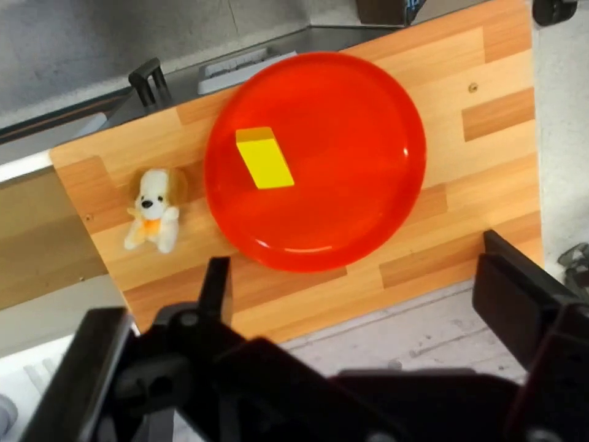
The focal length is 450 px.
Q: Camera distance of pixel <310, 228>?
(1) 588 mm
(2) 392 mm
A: 2
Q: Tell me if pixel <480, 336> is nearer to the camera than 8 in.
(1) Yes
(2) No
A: 2
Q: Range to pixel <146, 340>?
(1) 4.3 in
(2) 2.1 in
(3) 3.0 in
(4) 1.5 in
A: 1
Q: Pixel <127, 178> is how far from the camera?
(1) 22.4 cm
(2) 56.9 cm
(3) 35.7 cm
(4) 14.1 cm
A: 3
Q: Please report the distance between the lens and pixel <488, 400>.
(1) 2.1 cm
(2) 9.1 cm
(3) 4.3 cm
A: 2
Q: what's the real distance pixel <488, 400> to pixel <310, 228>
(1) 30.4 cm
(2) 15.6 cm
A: 1
